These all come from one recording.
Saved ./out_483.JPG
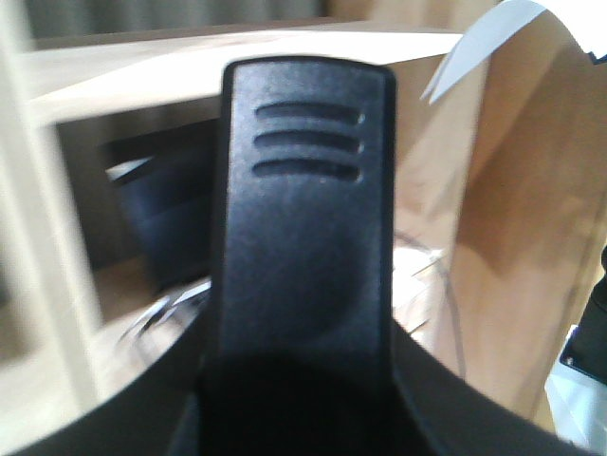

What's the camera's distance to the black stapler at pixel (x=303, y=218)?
3 in
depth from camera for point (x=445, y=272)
33 in
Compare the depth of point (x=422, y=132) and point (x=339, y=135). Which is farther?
point (x=422, y=132)
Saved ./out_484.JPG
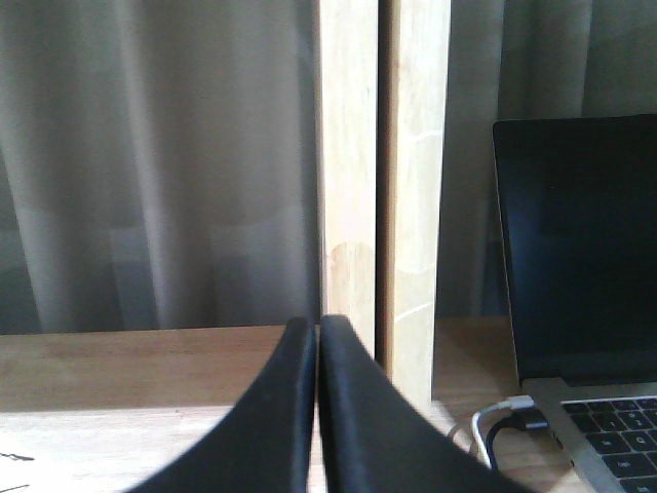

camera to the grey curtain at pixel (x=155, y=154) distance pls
21 in
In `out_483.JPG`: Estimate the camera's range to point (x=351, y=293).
3 in
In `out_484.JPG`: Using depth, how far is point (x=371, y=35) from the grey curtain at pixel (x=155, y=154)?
15 in
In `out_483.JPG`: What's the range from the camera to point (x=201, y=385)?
3 in
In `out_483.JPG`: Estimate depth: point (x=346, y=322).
3 in
